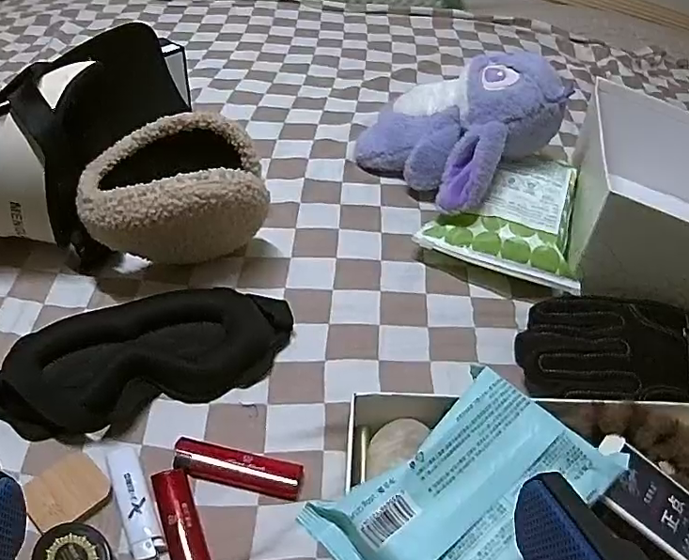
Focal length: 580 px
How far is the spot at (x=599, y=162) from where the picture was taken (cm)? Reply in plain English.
In this image, the depth of the spot at (x=599, y=162) is roughly 46.5 cm.
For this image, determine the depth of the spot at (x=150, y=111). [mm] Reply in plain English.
Measured from the camera, the spot at (x=150, y=111) is 531 mm away.
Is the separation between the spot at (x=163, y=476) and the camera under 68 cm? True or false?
true
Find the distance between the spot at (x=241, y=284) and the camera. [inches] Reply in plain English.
From the viewpoint of this photo, the spot at (x=241, y=284) is 18.2 in away.
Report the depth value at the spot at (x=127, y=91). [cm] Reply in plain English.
The spot at (x=127, y=91) has a depth from the camera of 48.7 cm.
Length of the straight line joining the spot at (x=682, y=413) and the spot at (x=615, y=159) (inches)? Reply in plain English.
distance from the spot at (x=682, y=413) to the spot at (x=615, y=159) is roughly 14.4 in
